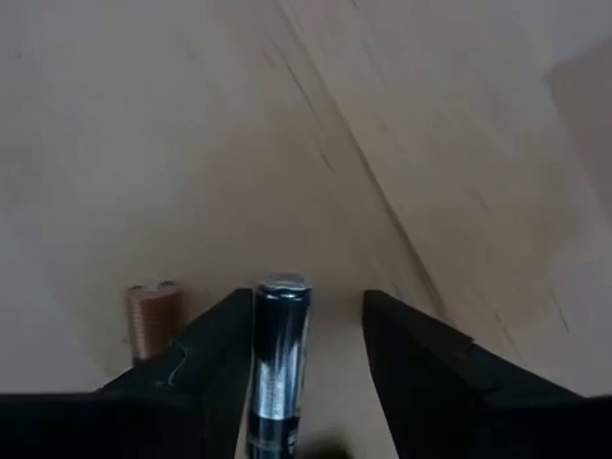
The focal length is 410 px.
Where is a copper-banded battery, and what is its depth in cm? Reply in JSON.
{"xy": [152, 318], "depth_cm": 10.5}
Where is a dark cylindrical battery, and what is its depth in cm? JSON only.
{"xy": [279, 351], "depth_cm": 9.6}
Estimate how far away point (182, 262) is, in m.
0.107
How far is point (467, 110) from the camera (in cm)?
9.7
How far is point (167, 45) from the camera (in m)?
0.098
